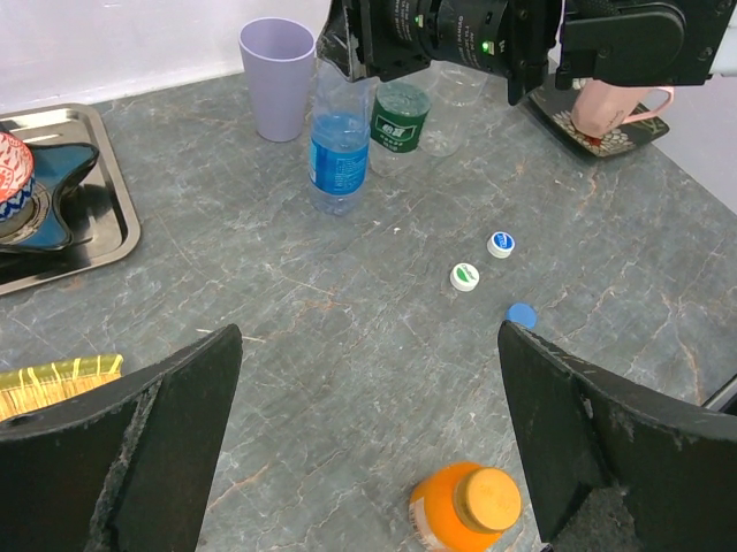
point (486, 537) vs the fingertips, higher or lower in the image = lower
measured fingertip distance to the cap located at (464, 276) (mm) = 380
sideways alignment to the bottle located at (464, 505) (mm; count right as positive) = +60
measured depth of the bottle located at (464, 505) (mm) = 293
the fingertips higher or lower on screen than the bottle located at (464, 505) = higher
